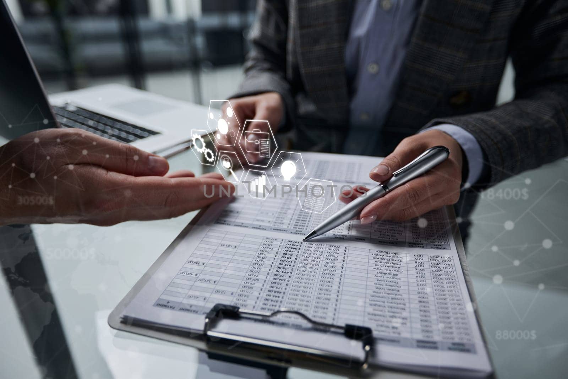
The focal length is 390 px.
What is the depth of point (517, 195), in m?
0.413
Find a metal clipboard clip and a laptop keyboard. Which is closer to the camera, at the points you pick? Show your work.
Metal clipboard clip: at (288, 347), depth ≈ 25.3 cm
Laptop keyboard: at (100, 124), depth ≈ 43.5 cm
Comparison: 25.3 < 43.5
Answer: metal clipboard clip
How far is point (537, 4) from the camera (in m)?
0.488
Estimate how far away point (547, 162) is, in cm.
44.3
